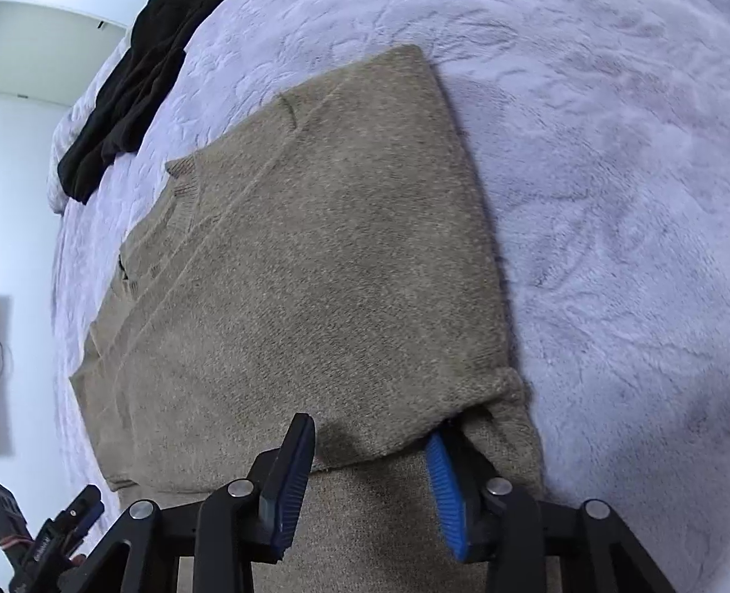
(1) Point (546, 153) or the sweater at (308, 292), which one's closer?
Solution: Point (546, 153)
(2) I'm trying to tell which is farther from the camera, point (207, 428) or point (547, 454).
Solution: Point (207, 428)
(3) Give the range difference of point (117, 215) relative to point (307, 434). Measure in millimeters.
Solution: ~221 mm
